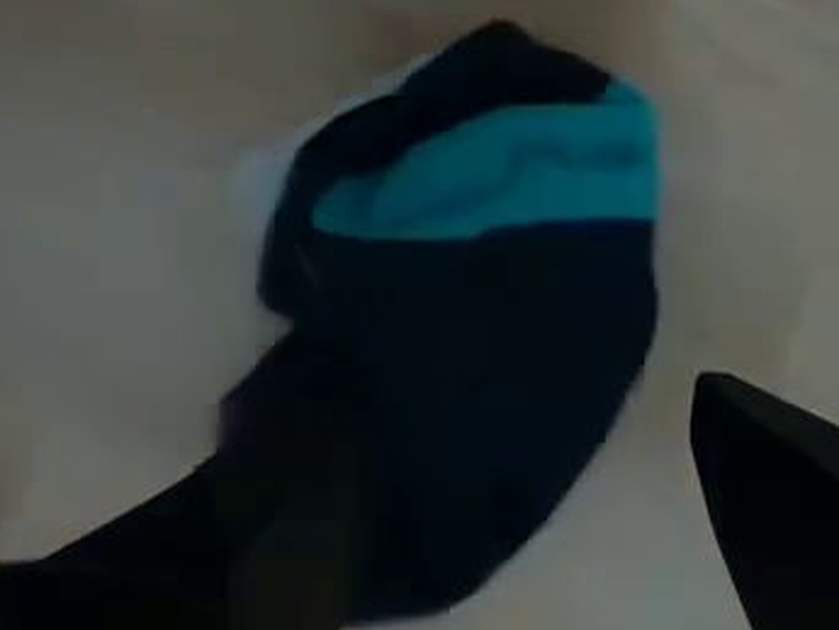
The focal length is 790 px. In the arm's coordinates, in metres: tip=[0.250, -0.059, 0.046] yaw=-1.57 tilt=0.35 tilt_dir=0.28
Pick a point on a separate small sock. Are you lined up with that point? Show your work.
Separate small sock: at (463, 283)
Where the gripper would land: (533, 365)
Gap right in the image ≈ -0.012 m
Gap up in the image ≈ 0.015 m
Image right, in the arm's axes = (cos(yaw), sin(yaw)) = (cos(-1.57), sin(-1.57)) = (0.001, -1.000)
Image up, in the arm's axes = (-sin(yaw), cos(yaw)) = (1.000, 0.001)
Move = gap right * image right + gap up * image up = -0.012 * (0.001, -1.000) + 0.015 * (1.000, 0.001) = (0.015, 0.012) m
New position = tip + move = (0.250, -0.059) + (0.015, 0.012) = (0.265, -0.047) m
Length of the move = sqrt(0.015^2 + 0.012^2) = 0.019 m
Lined up (within 0.02 m)? 0.019 < 0.02, so yes
